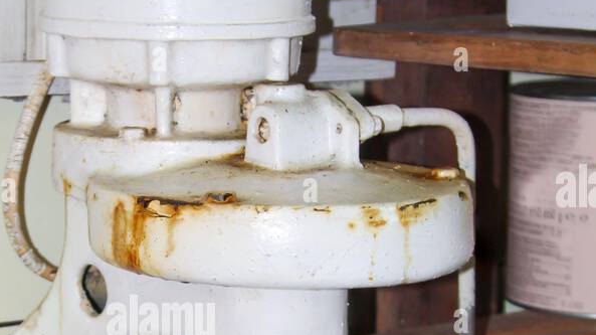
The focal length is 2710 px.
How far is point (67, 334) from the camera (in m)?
1.530
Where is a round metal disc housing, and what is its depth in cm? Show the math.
Pixel: (283, 225)
Edges: (90, 222), (470, 225)
Size in pixels = √((470 − 90)² + (225 − 222)²) = 380 px
True size ≈ 19.2 cm
Depth = focal length × true size / size in pixels = 2710 × 19.2 / 380 = 136.9 cm
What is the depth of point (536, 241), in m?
1.678
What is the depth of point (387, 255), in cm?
136.8
